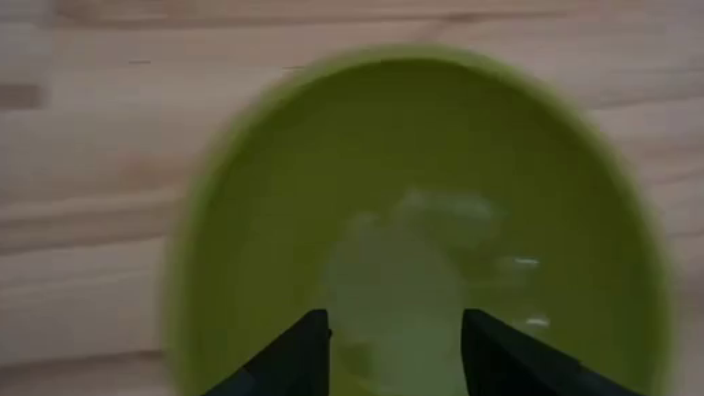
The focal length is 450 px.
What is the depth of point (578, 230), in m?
0.200
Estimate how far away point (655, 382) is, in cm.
16.9
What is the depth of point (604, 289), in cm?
19.3
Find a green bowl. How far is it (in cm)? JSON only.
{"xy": [411, 193], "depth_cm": 22.1}
